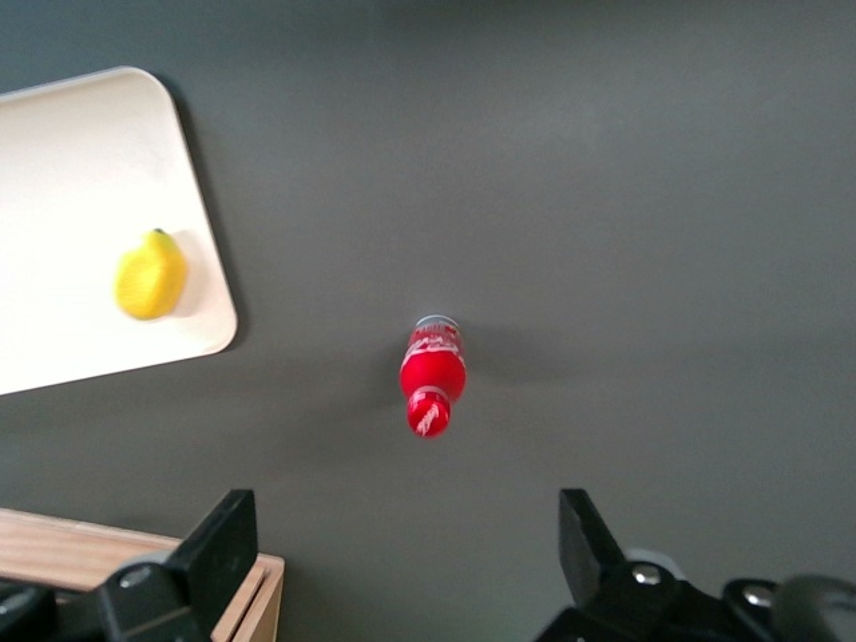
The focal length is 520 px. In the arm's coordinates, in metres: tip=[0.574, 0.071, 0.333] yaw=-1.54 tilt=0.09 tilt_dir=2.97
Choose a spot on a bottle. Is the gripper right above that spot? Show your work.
Bottle: pixel (432, 375)
Where the gripper would land: (431, 301)
Error right in the image ≈ 0.004 m
Error up in the image ≈ -0.027 m
Image right, in the arm's axes = (cos(yaw), sin(yaw)) = (cos(-1.54), sin(-1.54)) = (0.031, -1.000)
Image up, in the arm's axes = (-sin(yaw), cos(yaw)) = (1.000, 0.031)
Move = error right * image right + error up * image up = 0.004 * (0.031, -1.000) + (-0.027) * (1.000, 0.031) = (-0.027, -0.005) m
Goal = tip + move = (0.574, 0.071) + (-0.027, -0.005) = (0.547, 0.066) m
Distance to move = sqrt((-0.027)^2 + (-0.005)^2) = 0.027 m
Lined up (within 0.02 m)? 0.027 >= 0.02, so no
